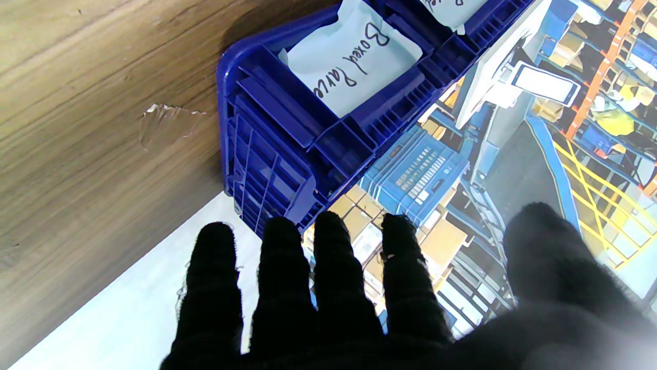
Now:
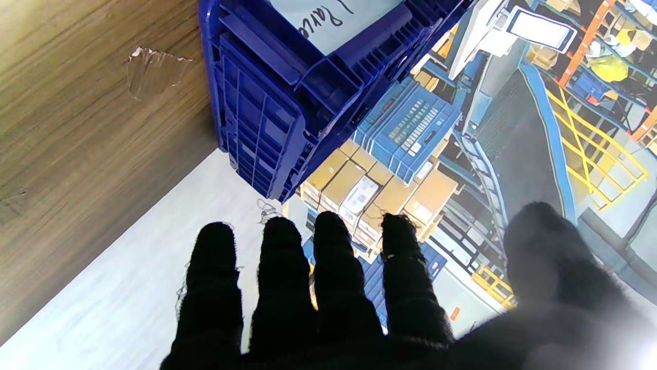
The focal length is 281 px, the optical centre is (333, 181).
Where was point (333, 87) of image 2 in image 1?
[346, 148]
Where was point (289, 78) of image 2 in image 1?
[302, 141]
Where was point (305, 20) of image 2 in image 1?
[320, 81]
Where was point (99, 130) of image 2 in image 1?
[105, 181]
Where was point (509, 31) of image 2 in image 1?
[514, 84]
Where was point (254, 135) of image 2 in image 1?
[262, 188]
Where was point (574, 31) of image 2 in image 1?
[577, 85]
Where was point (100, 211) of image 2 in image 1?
[96, 258]
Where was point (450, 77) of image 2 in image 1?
[457, 126]
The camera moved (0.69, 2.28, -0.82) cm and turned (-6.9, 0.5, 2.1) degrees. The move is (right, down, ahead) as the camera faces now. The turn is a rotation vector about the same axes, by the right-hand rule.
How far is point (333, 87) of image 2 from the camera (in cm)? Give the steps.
Same point in image 1: (346, 148)
Lens distortion: small
Corrected for the turn = (346, 148) rotated by (6.9, -0.5, -2.1) degrees = (342, 113)
Shift in y = 113 - 87 = 26 px
Pixels from centre = 113 - 181 = -68 px
Depth = (focal length × move down - pixels from centre × move ahead) / shift = (281 × 2.28 - (-68) × (-0.82)) / 26 = (640.68 - 55.76) / 26 = 584.92 / 26 = 22.5 cm
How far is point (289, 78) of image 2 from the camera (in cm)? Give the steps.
Same point in image 1: (302, 141)
Lens distortion: small
Corrected for the turn = (302, 141) rotated by (6.9, -0.5, -2.1) degrees = (297, 107)
Shift in y = 107 - 78 = 29 px
Pixels from centre = 107 - 181 = -74 px
Depth = (focal length × move down - pixels from centre × move ahead) / shift = (281 × 2.28 - (-74) × (-0.82)) / 29 = (640.68 - 60.68) / 29 = 580 / 29 = 20.0 cm
